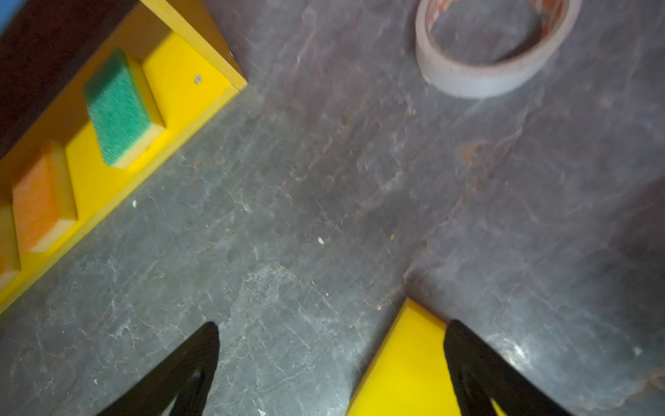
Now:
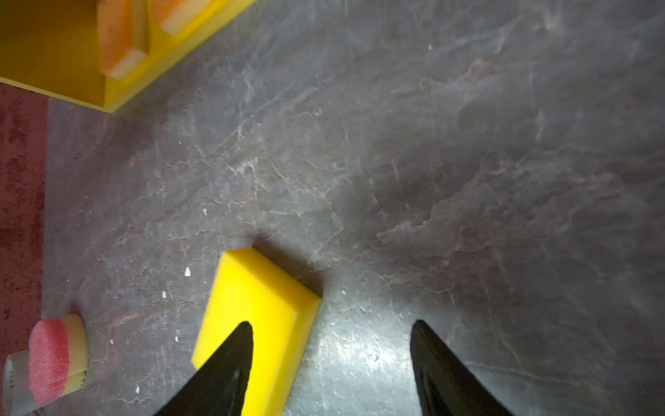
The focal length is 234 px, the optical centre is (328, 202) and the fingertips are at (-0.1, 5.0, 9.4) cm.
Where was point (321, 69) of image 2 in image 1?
[158, 248]
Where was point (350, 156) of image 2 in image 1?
[185, 296]
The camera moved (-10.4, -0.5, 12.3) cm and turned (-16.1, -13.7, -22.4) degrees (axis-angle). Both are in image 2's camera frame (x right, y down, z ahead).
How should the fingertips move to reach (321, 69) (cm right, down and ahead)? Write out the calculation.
In image 1: (158, 248)
Lens distortion: small
With the camera's turn undone = (158, 248) rotated by (16.1, 13.7, 22.4) degrees = (237, 131)
Disparity in x = 237 - 321 = -84 px
Pixels from centre = 237 - 328 = -91 px
Depth = (focal length * move right - pixels from centre * move ahead) / disparity = (234 * (-10.4) - (-91) * 12.3) / (-84) = (-2433.6 - (-1119.3)) / (-84) = -1314.3 / (-84) = 15.6 cm
Right of the camera: about -0.4 cm
Down from the camera: about -8.3 cm
Offset = (right, down, depth) - fingertips = (-0.4, -8.3, 15.6) - (-0.1, 5.0, 9.4) = (-0.3, -13.3, 6.2) cm
Between the fingers? no
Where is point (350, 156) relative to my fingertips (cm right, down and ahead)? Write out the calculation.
In image 1: (185, 296)
Lens distortion: small
With the camera's turn undone = (185, 296) rotated by (16.1, 13.7, 22.4) degrees = (247, 179)
Disparity in x = 247 - 350 = -103 px
Pixels from centre = 247 - 328 = -81 px
Depth = (focal length * move right - pixels from centre * move ahead) / disparity = (234 * (-10.4) - (-81) * 12.3) / (-103) = (-2433.6 - (-996.3)) / (-103) = -1437.3 / (-103) = 14.0 cm
Right of the camera: about 1.3 cm
Down from the camera: about -2.5 cm
Offset = (right, down, depth) - fingertips = (1.3, -2.5, 14.0) - (-0.1, 5.0, 9.4) = (1.4, -7.5, 4.6) cm
Between the fingers? no
